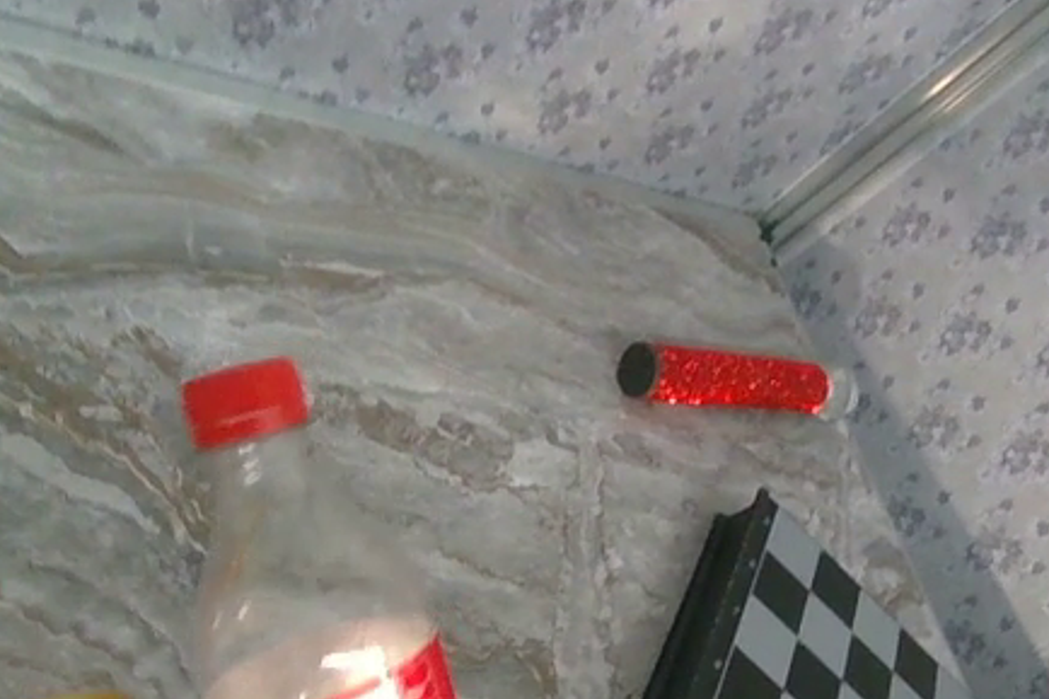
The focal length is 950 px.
Query: If each had a box made to fit it snugly and you swapped their boxes, which would not fit in its new box, the red cap near (250, 397) or the slim red tube?
Result: the slim red tube
Query: Would moving the gripper rightward in the image take it from the slim red tube toward the red cap near (250, 397)?
Result: no
Query: Suppose the camera were aimed squarely at the slim red tube. Which way, left or right, should it pan to center the red cap near (250, 397)?
Result: left
Query: If the slim red tube were perfectly sharp in this shot, would any blur on the red cap near (250, 397) come from it being in front of the focus or behind the focus?
Result: in front of the focus
Query: Would the slim red tube take up more room on the table than the red cap near (250, 397)?
Result: yes
Query: A helper must lay a rope straight from the camera to one object. Which requires the longest rope, the slim red tube or the red cap near (250, 397)?
Result: the slim red tube
